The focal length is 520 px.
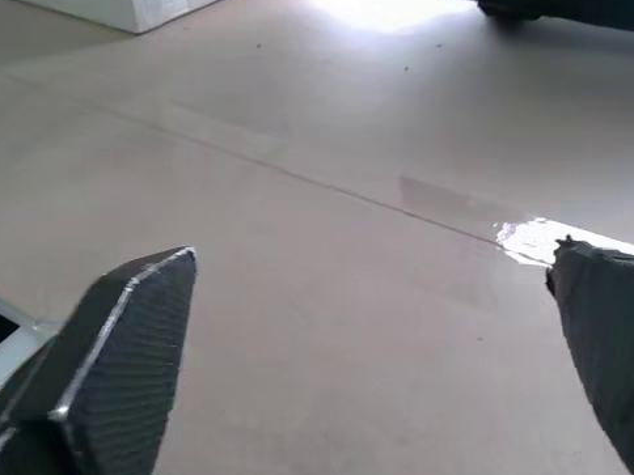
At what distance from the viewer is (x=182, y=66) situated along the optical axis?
32.6 centimetres

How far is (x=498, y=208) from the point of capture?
0.212 m

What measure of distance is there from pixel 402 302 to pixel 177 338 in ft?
0.328

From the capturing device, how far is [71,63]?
0.329m

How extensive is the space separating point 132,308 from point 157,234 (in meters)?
0.137

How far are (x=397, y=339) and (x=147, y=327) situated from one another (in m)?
0.102

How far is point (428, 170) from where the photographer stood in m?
0.233

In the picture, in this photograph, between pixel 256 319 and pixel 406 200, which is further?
pixel 406 200

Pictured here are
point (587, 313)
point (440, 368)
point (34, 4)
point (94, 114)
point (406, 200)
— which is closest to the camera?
point (587, 313)

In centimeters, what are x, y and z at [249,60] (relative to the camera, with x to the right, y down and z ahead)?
(-4.3, -11.4, 32.9)

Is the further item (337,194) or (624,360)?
(337,194)

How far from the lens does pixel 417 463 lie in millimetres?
134

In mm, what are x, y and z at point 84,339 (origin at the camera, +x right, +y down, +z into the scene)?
(-29, 13, 65)

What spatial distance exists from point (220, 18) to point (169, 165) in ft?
0.639

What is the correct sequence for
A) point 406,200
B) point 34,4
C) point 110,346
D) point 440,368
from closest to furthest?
point 110,346 < point 440,368 < point 406,200 < point 34,4

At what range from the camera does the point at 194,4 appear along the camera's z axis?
0.389 m

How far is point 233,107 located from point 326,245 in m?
0.122

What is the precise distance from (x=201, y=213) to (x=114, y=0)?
22.3 cm

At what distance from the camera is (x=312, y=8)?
40.0cm

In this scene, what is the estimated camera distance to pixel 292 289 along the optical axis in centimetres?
18.1

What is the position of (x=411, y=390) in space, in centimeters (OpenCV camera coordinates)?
(2.7, 4.4, 15.0)

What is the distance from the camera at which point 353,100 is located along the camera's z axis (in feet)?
0.936

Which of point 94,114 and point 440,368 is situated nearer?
point 440,368
